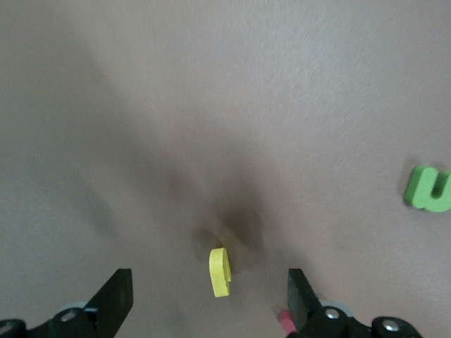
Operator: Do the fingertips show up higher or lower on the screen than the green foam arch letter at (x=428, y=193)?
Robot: lower
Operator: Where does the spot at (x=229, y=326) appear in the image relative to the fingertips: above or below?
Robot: below
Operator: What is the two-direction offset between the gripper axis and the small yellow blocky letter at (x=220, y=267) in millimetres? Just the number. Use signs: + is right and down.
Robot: (+6, -11)
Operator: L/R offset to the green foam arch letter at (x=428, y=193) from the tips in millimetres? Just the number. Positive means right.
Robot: +121
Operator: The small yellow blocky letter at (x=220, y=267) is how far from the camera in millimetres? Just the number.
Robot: 150
